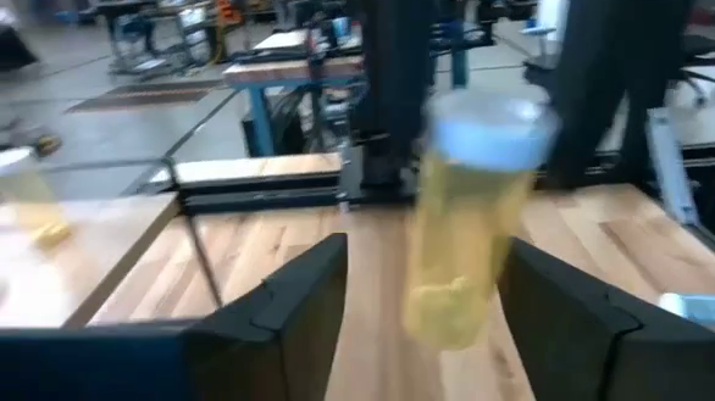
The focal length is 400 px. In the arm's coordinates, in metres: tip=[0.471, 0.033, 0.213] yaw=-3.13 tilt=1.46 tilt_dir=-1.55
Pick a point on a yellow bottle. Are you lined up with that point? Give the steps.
Yellow bottle: at (28, 195)
Going straight down, the gripper lands: below the picture
Offset right in the picture ≈ -0.255 m
Offset up in the picture ≈ 0.139 m
Picture right, in the arm's axes = (cos(yaw), sin(yaw)) = (cos(-3.13), sin(-3.13)) = (-1.000, -0.012)
Picture up, in the arm's axes = (-sin(yaw), cos(yaw)) = (0.012, -1.000)
Move = offset right × picture right + offset up × picture up = -0.255 × (-1.000, -0.012) + 0.139 × (0.012, -1.000) = (0.257, -0.136) m
New position = tip + move = (0.471, 0.033) + (0.257, -0.136) = (0.728, -0.103) m
Distance to move = √(0.257² + (-0.136)²) = 0.291 m
Lined up (within 0.02 m)? 0.291 ≥ 0.02, so no
